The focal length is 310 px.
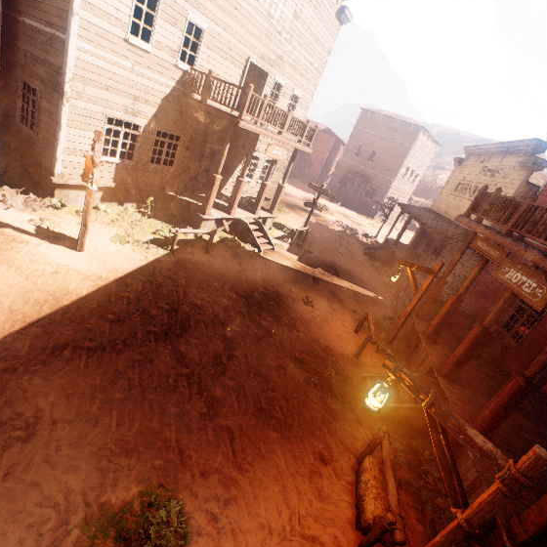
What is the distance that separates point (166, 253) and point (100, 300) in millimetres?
3288

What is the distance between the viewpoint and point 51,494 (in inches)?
158

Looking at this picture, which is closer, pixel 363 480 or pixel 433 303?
pixel 363 480

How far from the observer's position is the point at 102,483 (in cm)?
433

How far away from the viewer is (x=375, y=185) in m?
37.9

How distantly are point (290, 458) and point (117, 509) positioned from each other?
2.88 meters

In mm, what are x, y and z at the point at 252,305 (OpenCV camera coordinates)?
(-668, 1000, 9933)

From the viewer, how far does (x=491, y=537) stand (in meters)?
5.43

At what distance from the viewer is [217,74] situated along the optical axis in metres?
12.9

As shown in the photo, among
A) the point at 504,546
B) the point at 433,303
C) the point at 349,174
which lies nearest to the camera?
the point at 504,546

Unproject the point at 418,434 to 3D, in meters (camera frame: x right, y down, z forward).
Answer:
(3.47, 3.84, 7.56)

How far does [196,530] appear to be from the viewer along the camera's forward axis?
4.30 m

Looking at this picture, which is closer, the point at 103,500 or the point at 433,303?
the point at 103,500

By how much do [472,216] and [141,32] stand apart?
680 inches

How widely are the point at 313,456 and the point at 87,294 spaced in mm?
6167

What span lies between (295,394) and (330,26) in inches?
760

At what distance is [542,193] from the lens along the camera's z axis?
1237 centimetres

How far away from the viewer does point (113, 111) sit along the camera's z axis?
10402mm

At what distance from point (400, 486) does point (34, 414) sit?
6.53 meters

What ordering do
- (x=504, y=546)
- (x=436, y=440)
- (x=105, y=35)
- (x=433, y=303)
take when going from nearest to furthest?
(x=436, y=440) → (x=504, y=546) → (x=105, y=35) → (x=433, y=303)

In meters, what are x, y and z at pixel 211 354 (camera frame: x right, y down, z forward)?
(-1.45, 1.88, 7.34)

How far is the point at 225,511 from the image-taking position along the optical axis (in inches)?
182

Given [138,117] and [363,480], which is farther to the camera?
[138,117]
